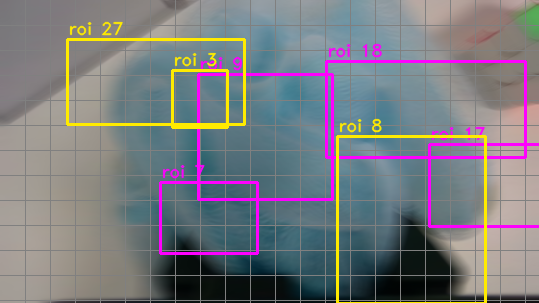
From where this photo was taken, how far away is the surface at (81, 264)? 248 millimetres
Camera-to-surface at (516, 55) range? 173 millimetres
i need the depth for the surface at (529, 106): 208 millimetres
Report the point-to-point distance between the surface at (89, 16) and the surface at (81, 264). 215 millimetres
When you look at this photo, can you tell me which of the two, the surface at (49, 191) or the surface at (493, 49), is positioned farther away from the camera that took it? the surface at (49, 191)
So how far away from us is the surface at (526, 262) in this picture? 204 millimetres
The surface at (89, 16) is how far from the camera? 210 millimetres
